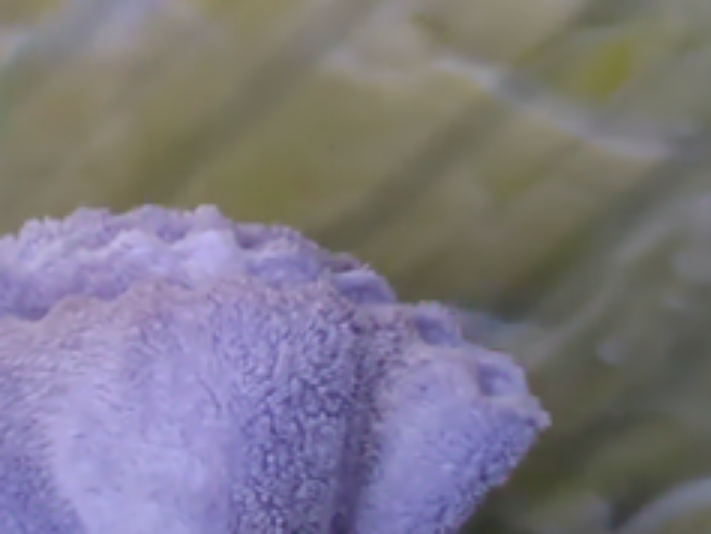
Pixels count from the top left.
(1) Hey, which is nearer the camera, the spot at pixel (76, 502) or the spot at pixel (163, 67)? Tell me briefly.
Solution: The closer one is the spot at pixel (76, 502).
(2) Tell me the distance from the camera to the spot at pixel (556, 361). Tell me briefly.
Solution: The camera is 33.8 centimetres from the spot at pixel (556, 361).
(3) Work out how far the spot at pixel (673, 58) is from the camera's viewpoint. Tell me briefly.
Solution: Around 32.2 centimetres.
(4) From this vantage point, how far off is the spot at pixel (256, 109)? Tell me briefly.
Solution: Close to 31.4 centimetres.
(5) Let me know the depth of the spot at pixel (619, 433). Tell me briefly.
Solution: I'd estimate 34.5 centimetres.
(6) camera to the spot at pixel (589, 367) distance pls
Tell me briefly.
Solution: Looks like 34.0 centimetres.
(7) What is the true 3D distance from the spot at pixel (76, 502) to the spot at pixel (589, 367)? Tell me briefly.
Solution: Roughly 18.7 centimetres.
